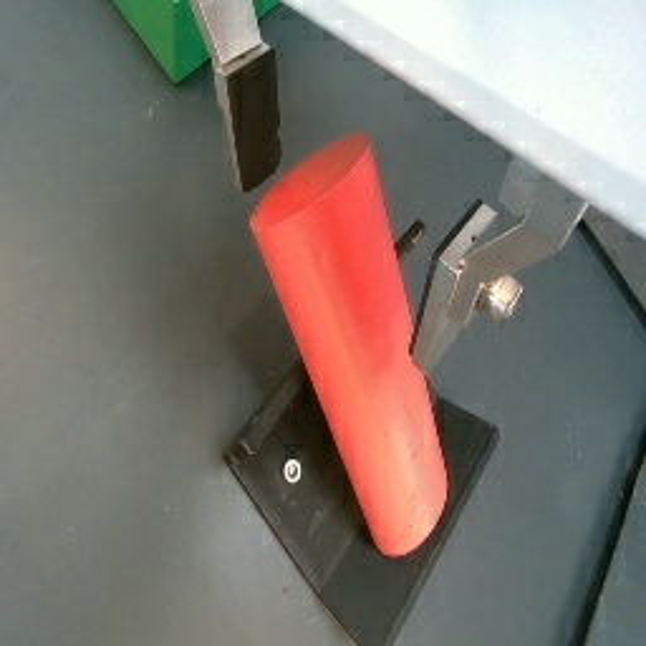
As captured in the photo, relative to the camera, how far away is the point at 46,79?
0.749ft

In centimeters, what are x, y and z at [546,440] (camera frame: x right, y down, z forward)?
(17.1, 6.5, 28.9)

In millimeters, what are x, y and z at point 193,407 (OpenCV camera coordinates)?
(-67, 35, 216)

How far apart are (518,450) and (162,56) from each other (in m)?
0.31

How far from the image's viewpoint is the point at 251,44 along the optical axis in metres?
0.13

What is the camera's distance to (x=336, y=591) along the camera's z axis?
207 mm

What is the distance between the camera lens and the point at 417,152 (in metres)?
0.31

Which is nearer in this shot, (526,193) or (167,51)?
(526,193)

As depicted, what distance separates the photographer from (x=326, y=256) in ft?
0.44

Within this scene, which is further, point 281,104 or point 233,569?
point 281,104

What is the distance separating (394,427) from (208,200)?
0.506 ft

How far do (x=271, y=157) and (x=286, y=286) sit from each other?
0.04m

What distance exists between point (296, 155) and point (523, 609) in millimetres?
272

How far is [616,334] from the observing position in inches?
13.31

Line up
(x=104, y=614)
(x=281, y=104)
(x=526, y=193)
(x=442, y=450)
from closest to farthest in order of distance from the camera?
(x=526, y=193) → (x=104, y=614) → (x=442, y=450) → (x=281, y=104)

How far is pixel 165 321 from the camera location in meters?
0.22

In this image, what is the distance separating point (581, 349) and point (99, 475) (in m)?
0.35

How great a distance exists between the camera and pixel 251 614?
0.20m

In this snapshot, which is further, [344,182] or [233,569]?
[233,569]

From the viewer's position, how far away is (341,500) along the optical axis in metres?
0.22

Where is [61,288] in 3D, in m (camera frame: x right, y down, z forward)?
(-0.135, -0.013, 0.207)

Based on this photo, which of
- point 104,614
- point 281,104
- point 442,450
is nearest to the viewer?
point 104,614

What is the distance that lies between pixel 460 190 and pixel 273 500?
0.755 feet
